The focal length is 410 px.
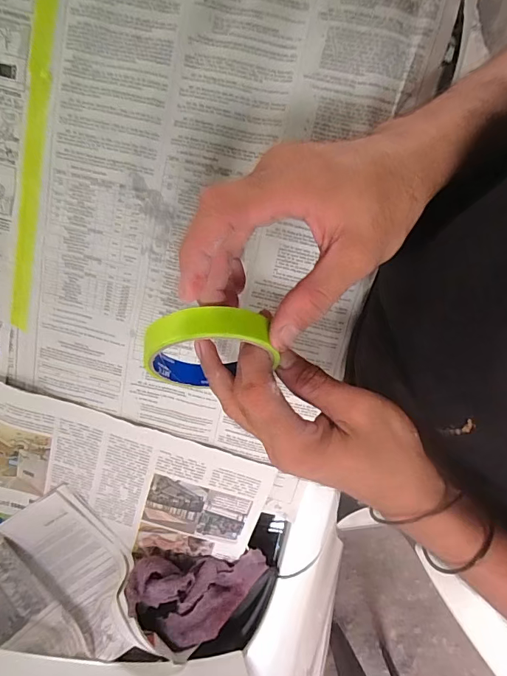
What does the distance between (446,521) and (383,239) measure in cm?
17.9

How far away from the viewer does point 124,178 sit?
363 millimetres

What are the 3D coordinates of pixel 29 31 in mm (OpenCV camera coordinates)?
(-184, -248, 341)

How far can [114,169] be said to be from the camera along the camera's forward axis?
36.2cm

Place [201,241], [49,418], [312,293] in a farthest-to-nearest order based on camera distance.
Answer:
[49,418]
[312,293]
[201,241]

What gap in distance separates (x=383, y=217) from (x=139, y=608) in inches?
17.92

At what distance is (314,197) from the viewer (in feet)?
0.693

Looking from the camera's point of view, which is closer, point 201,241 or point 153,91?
point 201,241

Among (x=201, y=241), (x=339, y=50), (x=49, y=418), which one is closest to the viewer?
(x=201, y=241)

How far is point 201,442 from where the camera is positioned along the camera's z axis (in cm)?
42.1

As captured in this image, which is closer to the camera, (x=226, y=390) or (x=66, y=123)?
(x=226, y=390)

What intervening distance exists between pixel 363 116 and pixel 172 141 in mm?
157

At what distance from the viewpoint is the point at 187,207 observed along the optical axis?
1.210 ft

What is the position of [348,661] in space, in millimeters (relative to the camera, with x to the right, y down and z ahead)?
(313, 1081, 1321)

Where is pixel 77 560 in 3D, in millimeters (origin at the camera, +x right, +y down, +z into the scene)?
(-209, 265, 459)

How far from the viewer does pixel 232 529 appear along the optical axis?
1.489 feet

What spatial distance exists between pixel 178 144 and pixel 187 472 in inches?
12.50

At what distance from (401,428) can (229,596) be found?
0.345 metres

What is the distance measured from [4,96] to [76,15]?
8.8cm

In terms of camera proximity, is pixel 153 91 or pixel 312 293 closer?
pixel 312 293

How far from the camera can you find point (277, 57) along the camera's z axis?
0.347 m

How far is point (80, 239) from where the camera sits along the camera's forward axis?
37.5cm

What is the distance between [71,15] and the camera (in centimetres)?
33.8
